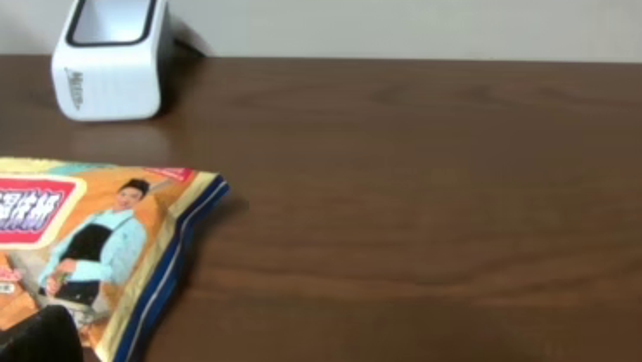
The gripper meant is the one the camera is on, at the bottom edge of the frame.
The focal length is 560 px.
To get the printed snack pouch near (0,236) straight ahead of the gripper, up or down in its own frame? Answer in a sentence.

In the gripper's own frame, the vertical direction toward the printed snack pouch near (0,236) is down.

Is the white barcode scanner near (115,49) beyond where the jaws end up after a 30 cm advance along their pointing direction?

yes

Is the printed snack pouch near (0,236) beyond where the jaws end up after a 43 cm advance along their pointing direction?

no

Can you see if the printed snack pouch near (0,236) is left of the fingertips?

yes

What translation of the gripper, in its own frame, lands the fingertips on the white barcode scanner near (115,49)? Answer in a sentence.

In the gripper's frame, the offset from the fingertips to the white barcode scanner near (115,49) is 20.4 cm left, 5.1 cm down and 38.7 cm forward.

